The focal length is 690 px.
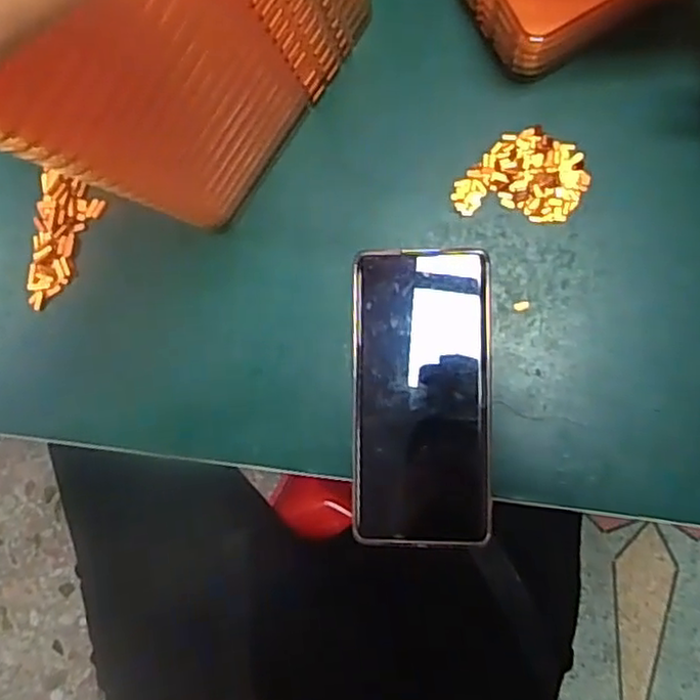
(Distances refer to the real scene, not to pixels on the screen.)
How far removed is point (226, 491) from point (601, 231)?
1.258ft

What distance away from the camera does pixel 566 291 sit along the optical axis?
38.8cm

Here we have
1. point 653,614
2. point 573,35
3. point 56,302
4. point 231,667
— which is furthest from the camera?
point 653,614

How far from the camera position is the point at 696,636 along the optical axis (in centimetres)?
118.0

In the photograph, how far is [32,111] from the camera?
0.30 m

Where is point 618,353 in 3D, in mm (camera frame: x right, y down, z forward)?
(149, 2, 386)

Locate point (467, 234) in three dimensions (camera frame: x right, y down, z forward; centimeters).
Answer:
(6.6, -6.5, 38.9)

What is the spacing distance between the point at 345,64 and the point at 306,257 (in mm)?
115

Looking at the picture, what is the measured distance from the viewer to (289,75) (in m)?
0.35

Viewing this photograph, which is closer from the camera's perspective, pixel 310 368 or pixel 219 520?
pixel 310 368

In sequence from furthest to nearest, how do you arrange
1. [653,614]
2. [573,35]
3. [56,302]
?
[653,614]
[56,302]
[573,35]

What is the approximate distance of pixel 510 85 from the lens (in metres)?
0.39

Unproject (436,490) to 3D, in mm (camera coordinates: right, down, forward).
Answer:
(48, 78, 383)

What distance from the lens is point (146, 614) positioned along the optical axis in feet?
1.98

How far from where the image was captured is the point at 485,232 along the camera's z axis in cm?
38.9

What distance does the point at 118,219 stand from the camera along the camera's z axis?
0.41 m

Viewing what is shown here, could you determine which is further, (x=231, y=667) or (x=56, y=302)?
(x=231, y=667)

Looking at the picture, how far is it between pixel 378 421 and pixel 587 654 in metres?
1.01

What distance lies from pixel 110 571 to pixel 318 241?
0.40 m

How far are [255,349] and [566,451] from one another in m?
0.19

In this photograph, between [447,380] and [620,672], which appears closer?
[447,380]

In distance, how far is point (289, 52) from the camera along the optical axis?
338 mm

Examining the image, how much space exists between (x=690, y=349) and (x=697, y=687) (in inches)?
42.13
